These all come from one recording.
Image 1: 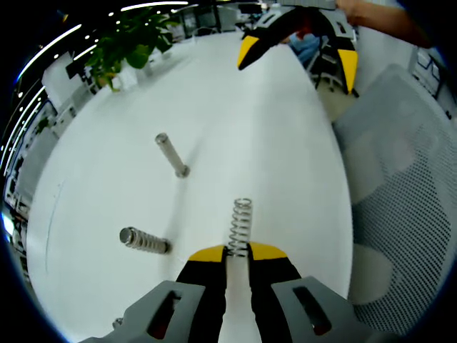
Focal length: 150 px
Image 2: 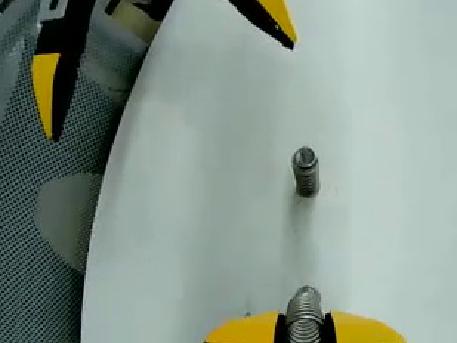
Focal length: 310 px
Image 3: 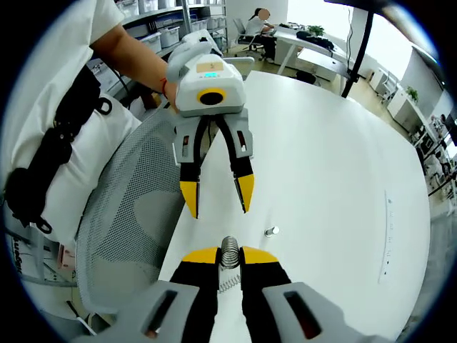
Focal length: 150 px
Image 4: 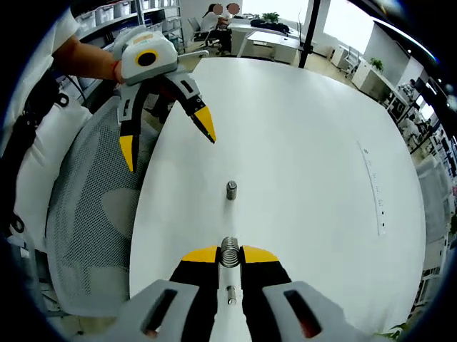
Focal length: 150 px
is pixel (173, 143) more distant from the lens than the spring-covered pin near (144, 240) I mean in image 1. yep
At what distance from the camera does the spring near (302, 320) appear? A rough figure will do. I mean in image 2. 0.10 m, roughly.
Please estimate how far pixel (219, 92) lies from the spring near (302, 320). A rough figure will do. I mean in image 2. roughly 0.21 m
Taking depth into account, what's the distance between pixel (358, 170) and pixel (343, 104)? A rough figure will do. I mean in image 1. approx 2.09 m
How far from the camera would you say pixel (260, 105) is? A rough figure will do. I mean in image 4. Somewhere near 0.37 m.
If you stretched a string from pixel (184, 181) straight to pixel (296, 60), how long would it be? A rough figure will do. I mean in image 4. It's about 3.23 m.
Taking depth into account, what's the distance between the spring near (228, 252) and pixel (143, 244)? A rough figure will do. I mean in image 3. It comes to 0.25 m.
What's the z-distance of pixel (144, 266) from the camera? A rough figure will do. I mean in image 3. Approximately 0.24 m.
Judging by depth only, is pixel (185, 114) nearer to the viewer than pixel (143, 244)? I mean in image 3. yep
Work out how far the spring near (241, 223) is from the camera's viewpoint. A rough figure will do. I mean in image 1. Depth: 0.13 m.
